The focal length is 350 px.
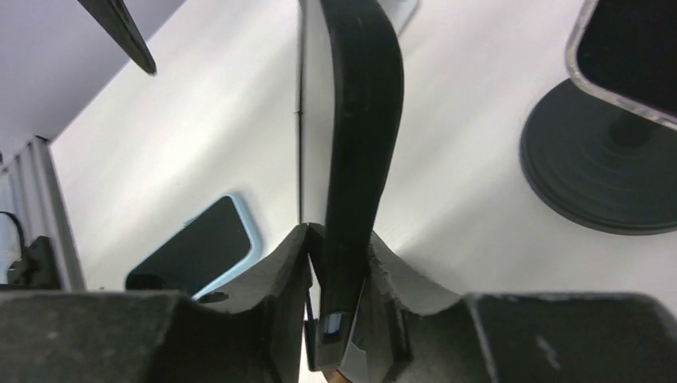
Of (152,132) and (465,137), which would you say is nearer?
(465,137)

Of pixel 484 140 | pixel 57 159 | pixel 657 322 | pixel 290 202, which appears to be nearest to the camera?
pixel 657 322

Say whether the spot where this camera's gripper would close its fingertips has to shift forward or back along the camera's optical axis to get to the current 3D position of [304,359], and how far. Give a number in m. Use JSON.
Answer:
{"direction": "forward", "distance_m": 0.101}

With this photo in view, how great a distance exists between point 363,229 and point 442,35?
0.27 metres

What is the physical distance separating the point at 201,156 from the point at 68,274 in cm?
21.2

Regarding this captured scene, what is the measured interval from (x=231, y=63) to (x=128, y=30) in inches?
8.50

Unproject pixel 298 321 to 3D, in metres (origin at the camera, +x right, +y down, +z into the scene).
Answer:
(-0.012, 0.041, 0.108)

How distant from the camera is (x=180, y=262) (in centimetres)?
31.8

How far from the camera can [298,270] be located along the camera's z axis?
106 millimetres

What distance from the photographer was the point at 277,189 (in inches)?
12.43

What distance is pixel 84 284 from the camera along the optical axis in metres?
0.38

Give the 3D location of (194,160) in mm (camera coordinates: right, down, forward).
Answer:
(-155, -35, 374)

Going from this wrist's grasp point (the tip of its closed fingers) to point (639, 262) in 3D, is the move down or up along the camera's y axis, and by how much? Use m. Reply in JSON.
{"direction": "down", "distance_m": 0.023}

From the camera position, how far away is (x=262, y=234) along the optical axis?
0.31 metres

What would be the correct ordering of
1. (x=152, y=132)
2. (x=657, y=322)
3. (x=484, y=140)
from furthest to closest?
(x=152, y=132) > (x=484, y=140) > (x=657, y=322)

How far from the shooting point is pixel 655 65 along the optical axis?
0.319ft

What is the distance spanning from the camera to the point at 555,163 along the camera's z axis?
0.22 metres

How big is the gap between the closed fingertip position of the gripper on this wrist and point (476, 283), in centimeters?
12.7

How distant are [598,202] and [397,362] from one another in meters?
0.20

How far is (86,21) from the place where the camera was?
492 mm

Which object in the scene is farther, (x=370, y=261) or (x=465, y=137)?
(x=465, y=137)

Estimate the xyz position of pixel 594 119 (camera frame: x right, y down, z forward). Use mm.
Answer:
(162, -46, 216)

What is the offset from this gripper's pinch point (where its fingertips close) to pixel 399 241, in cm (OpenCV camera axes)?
(4.8, 1.9, 10.5)

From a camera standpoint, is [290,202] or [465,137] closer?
[465,137]

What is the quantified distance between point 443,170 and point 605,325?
23.6 cm

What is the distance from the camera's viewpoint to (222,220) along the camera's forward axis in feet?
1.03

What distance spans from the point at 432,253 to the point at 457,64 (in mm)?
158
